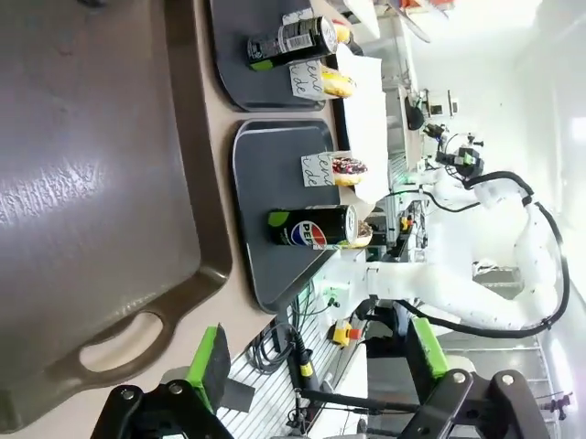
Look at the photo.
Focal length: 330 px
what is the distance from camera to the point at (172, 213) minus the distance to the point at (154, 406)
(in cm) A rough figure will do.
21 centimeters.
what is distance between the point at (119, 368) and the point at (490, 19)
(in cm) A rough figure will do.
356 centimeters.
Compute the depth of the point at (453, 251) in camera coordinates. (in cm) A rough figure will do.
193 centimeters.
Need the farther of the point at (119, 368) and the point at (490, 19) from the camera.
The point at (490, 19).
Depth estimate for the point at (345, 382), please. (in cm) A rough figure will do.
99 centimeters.
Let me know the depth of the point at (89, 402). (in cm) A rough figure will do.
20 centimeters.
